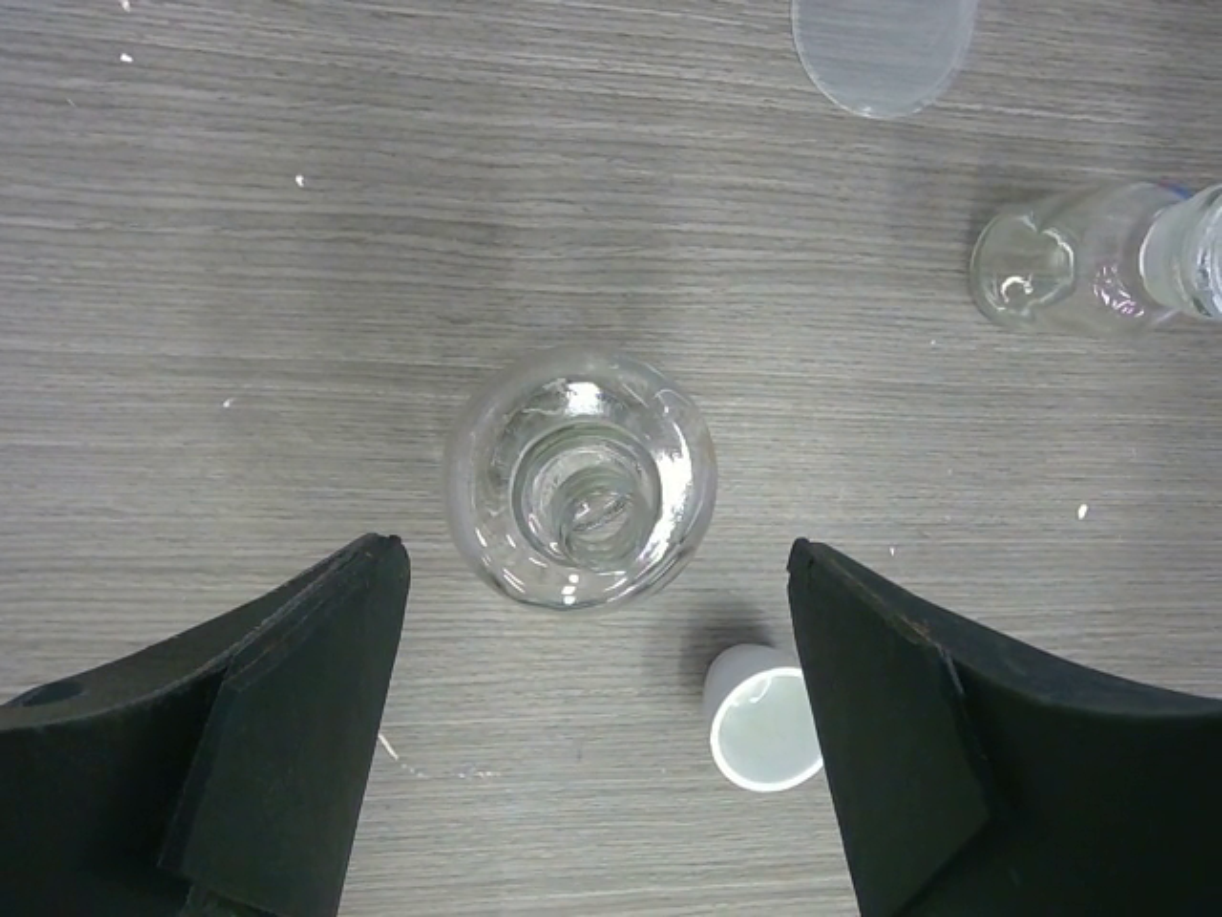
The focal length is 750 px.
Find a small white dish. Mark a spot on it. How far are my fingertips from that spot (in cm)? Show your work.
Where the fingertips would meet: at (595, 554), depth ≈ 14.9 cm
Small white dish: at (757, 702), depth ≈ 26.2 cm
Ahead = object depth - fingertip depth = 26.2 - 14.9 = 11.3 cm
Right of the fingertips ≈ 5.4 cm
Down from the fingertips ≈ 6.5 cm
Straight-line distance = √(ahead² + right² + down²) = √(11.3² + 5.4² + 6.5²) = 14.1 cm
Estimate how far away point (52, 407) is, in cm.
22.9
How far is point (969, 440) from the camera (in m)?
0.279
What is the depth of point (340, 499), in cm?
24.8
